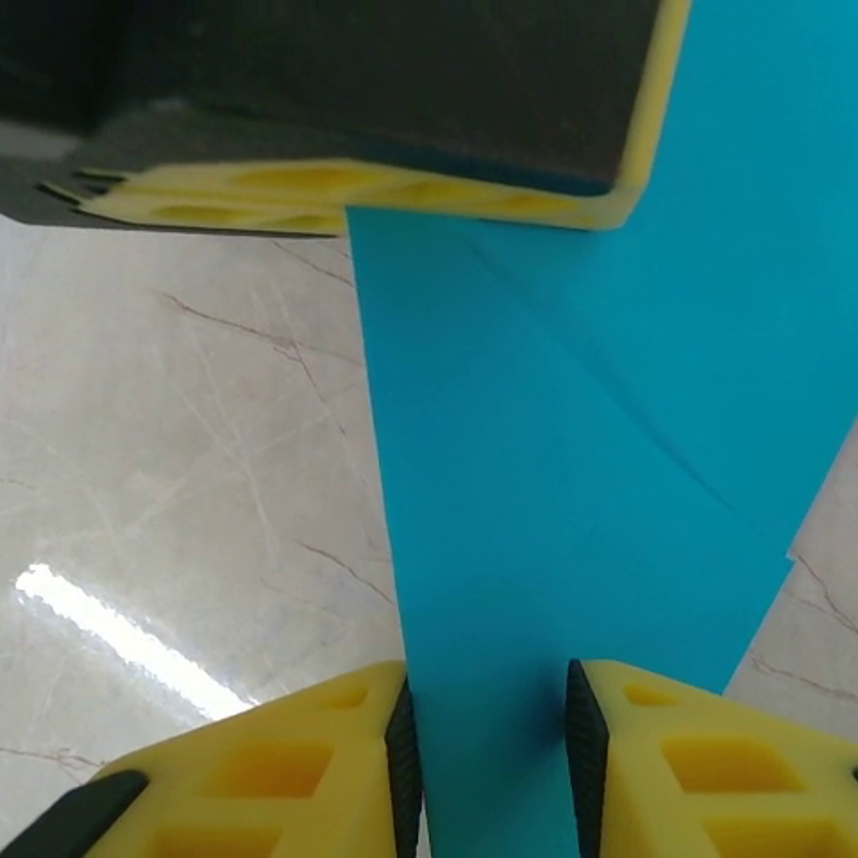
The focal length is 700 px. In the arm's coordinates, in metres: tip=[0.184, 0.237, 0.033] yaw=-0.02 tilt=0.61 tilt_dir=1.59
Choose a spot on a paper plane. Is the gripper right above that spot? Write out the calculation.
Paper plane: pixel (637, 412)
Spot straight below the gripper: (497, 678)
Offset right in the picture ~ 0.023 m
Offset up in the picture ~ 0.041 m
Picture right, in the arm's axes = (cos(yaw), sin(yaw)) = (cos(-0.02), sin(-0.02)) = (1.000, -0.020)
Picture up, in the arm's axes = (-sin(yaw), cos(yaw)) = (0.020, 1.000)
Move = offset right * picture right + offset up * picture up = 0.023 * (1.000, -0.020) + 0.041 * (0.020, 1.000) = (0.024, 0.041) m
New position = tip + move = (0.184, 0.237) + (0.024, 0.041) = (0.208, 0.278) m
Distance to move = sqrt(0.024**2 + 0.041**2) = 0.048 m
Lined up (within 0.02 m)? 0.048 >= 0.02, so no
